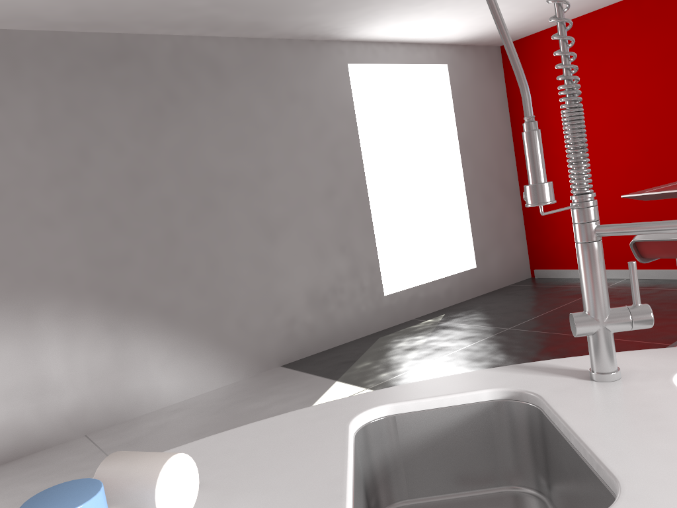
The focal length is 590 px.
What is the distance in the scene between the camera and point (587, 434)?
0.80 meters

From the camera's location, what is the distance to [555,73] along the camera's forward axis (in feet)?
19.7

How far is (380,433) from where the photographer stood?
1.03 m

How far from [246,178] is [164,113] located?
2.52ft

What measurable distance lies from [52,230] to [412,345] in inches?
108

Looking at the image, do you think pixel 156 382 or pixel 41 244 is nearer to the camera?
pixel 41 244

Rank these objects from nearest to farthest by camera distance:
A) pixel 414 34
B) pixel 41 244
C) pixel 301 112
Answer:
pixel 41 244
pixel 301 112
pixel 414 34

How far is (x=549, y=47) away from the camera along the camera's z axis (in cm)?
601

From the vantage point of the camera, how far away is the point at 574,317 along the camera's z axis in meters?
0.97

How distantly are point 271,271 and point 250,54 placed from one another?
5.62 feet

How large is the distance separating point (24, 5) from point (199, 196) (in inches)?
63.1

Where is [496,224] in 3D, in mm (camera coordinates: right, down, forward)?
(1706, -318, 6345)

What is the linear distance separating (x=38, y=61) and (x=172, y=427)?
2462mm

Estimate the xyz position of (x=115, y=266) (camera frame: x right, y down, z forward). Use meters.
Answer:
(-1.51, 0.09, 3.96)

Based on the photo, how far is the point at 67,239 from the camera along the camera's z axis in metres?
3.78

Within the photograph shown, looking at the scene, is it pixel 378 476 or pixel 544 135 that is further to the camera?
pixel 544 135

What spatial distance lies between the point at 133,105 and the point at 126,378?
187 cm

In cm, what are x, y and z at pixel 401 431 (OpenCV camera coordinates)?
(11, 31, 103)

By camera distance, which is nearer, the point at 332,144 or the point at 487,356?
the point at 487,356

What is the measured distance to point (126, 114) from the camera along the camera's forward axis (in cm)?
402

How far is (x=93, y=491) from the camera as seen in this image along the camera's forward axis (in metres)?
0.59

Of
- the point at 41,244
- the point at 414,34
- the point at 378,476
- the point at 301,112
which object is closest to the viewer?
the point at 378,476

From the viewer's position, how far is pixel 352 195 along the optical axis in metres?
5.18
